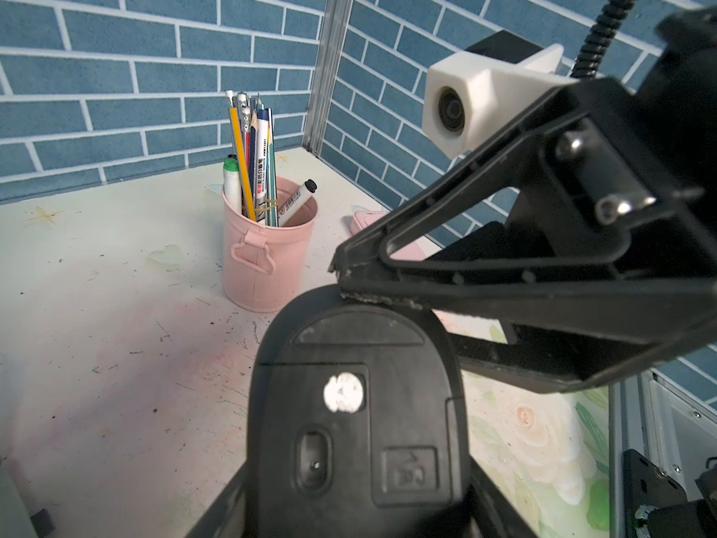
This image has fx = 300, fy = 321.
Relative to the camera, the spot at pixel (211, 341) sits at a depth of 30.2 cm.
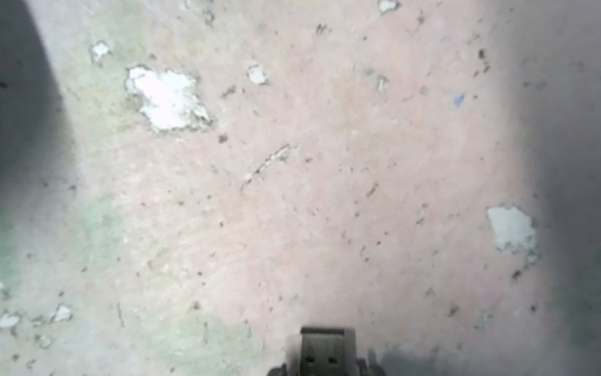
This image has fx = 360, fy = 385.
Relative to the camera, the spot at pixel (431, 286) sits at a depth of 9.6 cm.
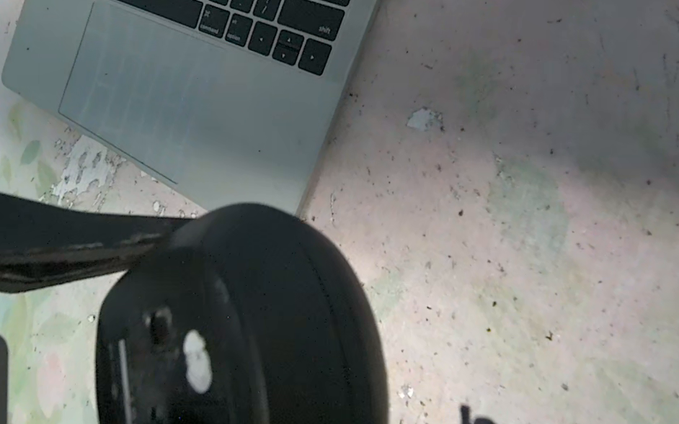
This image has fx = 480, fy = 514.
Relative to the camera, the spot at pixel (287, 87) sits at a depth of 27.6 cm.
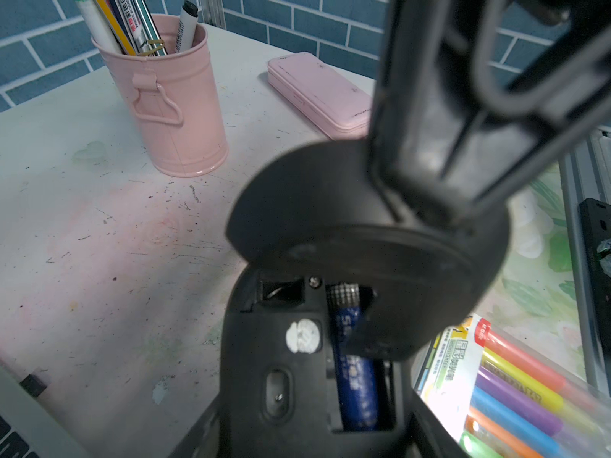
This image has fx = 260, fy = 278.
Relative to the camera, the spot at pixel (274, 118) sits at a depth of 38.2 cm.
